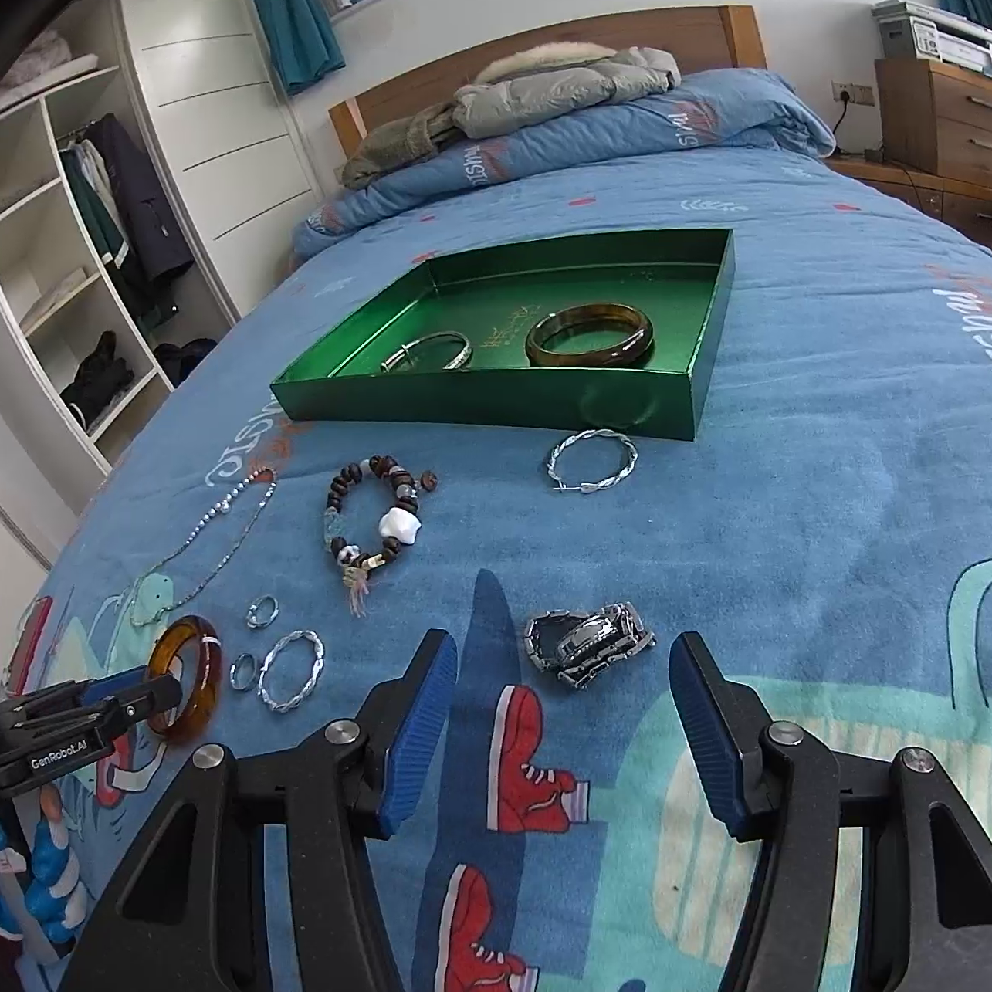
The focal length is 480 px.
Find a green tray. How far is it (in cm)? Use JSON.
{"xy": [488, 406], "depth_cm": 23.3}
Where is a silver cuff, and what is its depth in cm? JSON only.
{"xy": [428, 352], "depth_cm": 32.2}
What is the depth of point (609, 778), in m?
0.123
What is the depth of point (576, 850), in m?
0.112
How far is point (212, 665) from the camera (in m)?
0.183
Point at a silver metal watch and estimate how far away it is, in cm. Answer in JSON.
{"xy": [590, 639], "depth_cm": 14.0}
